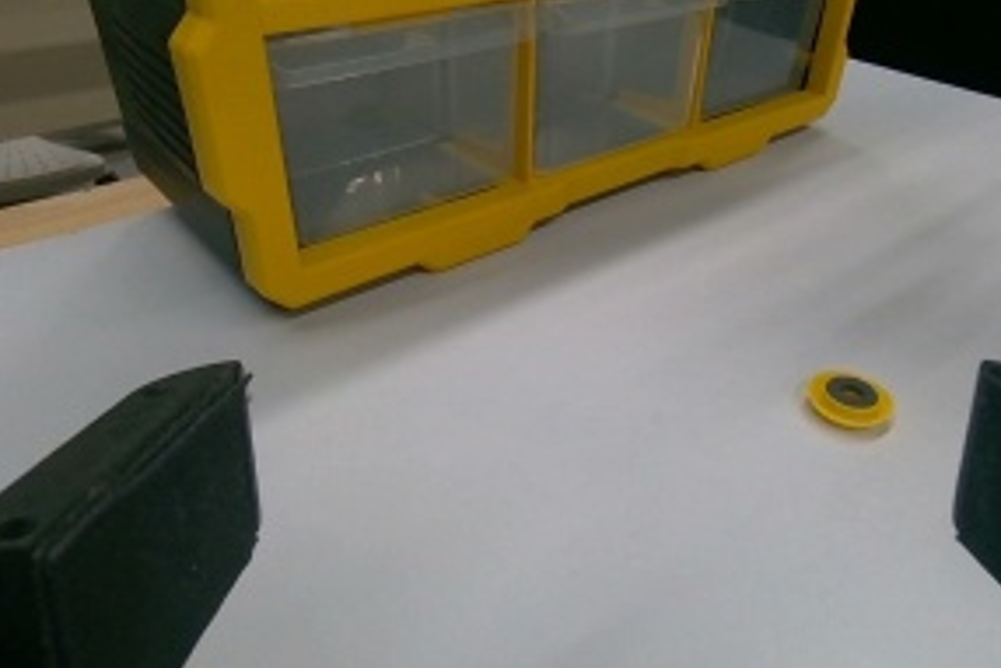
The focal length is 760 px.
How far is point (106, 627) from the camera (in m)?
0.061
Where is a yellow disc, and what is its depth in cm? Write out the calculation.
Position in the image: (852, 403)
Endpoints: (808, 387), (891, 414)
Span in the image = sqrt((891 - 808)^2 + (414 - 387)^2) = 87 px
Actual span: about 2.8 cm
Depth = focal length * actual span / span in the image = 760 * 2.8 / 87 = 24.5 cm
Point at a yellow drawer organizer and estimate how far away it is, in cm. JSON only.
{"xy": [393, 85], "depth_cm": 29.5}
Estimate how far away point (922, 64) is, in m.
0.754
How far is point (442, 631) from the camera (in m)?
0.194
